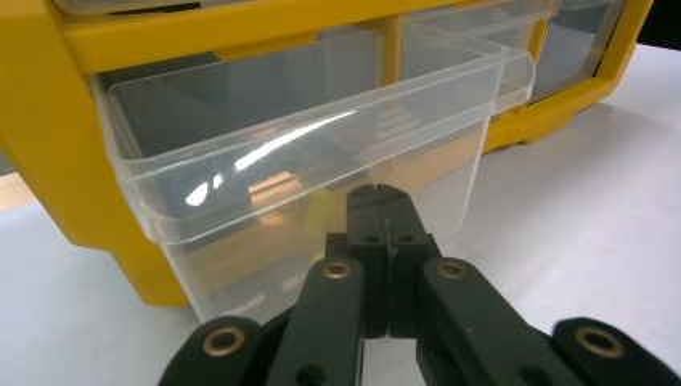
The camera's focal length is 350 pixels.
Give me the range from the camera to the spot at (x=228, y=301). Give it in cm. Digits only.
9.7
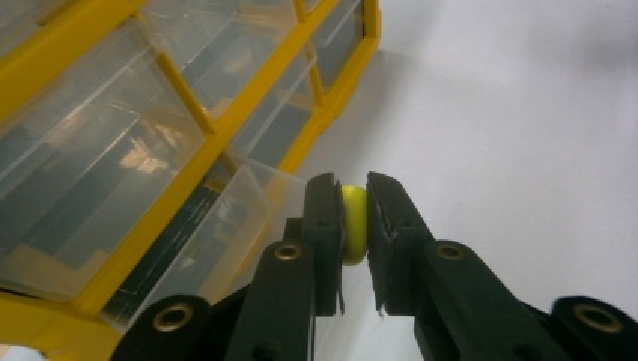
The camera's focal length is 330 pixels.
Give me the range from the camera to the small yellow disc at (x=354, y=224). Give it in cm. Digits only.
9.0
